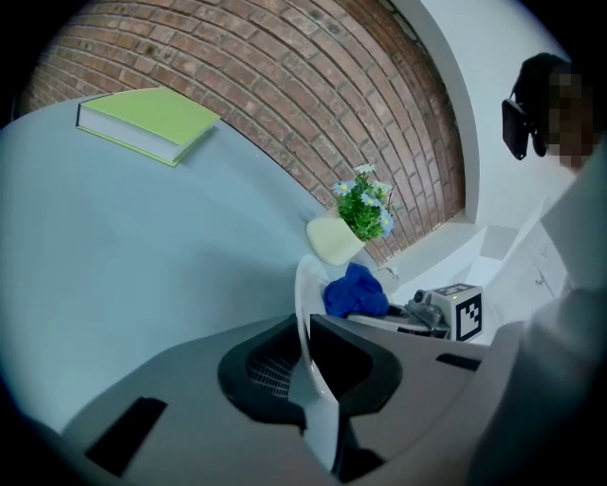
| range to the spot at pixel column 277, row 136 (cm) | 40 |
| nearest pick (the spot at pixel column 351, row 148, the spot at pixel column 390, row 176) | spot at pixel column 351, row 148 |
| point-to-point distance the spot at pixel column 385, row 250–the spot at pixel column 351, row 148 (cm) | 67 |
